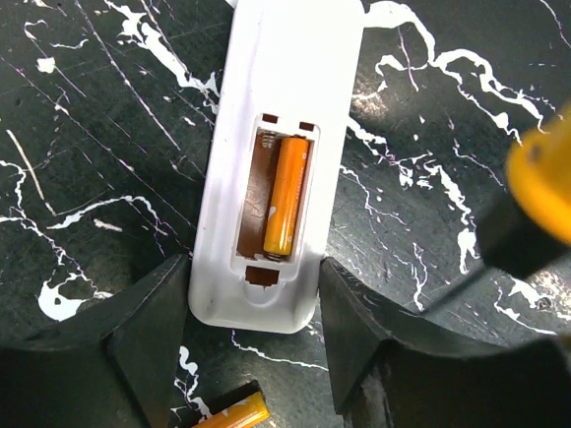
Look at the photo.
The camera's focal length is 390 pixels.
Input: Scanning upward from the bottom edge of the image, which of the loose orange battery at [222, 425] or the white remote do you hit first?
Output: the loose orange battery
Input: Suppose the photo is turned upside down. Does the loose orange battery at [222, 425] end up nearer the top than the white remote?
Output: yes
